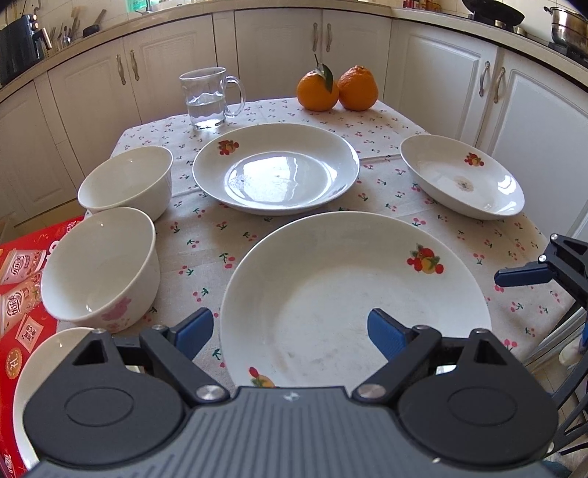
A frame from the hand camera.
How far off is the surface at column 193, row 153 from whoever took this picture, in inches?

14.2 inches

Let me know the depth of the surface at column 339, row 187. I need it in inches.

11.1 inches

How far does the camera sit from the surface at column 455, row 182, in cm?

30.8 centimeters

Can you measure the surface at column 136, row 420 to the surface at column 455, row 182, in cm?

38.4 centimeters

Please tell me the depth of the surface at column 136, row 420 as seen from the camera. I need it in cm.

4.5 centimeters

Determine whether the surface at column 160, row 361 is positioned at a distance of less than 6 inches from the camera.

yes

